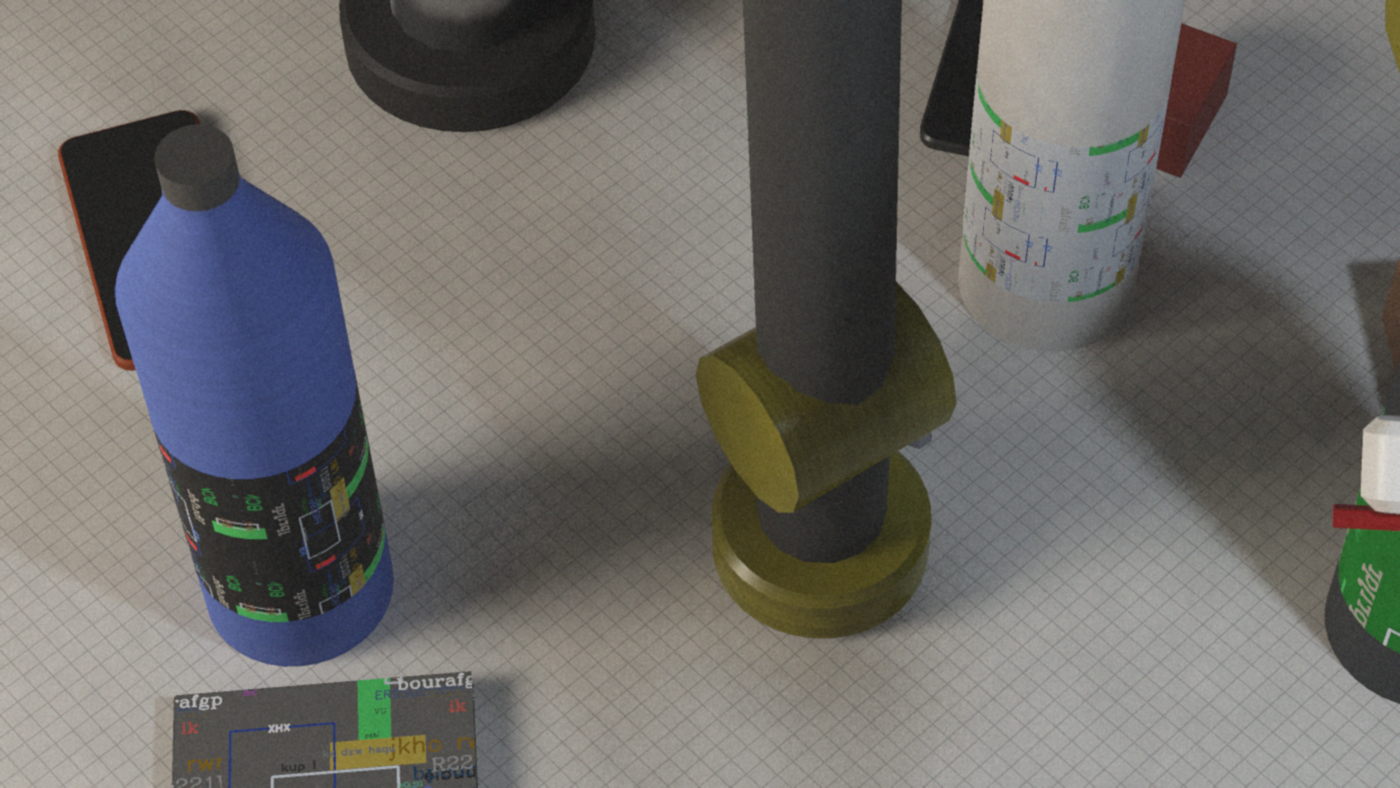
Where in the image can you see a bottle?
[255,408]

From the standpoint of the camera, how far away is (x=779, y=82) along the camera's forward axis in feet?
3.493

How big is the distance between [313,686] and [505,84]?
35.0 cm

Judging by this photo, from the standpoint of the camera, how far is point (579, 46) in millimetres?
1507

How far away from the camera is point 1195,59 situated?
1.476 metres

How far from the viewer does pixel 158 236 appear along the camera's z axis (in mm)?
1120

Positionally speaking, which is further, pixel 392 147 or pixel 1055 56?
pixel 392 147

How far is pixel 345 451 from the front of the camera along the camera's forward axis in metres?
1.224

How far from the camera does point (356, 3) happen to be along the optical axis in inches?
59.71

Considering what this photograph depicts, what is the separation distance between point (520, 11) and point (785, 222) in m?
0.409

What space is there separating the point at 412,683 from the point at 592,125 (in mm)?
349

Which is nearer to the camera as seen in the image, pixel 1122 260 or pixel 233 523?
pixel 233 523

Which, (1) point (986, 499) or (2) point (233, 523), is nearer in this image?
(2) point (233, 523)

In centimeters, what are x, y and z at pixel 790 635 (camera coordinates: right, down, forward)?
(4.2, 11.1, 133.0)

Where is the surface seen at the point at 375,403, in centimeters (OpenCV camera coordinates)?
(-15.8, 0.5, 141.0)

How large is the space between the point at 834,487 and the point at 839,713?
12.3cm

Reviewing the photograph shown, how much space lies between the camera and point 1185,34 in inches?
58.49

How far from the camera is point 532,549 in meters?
1.360
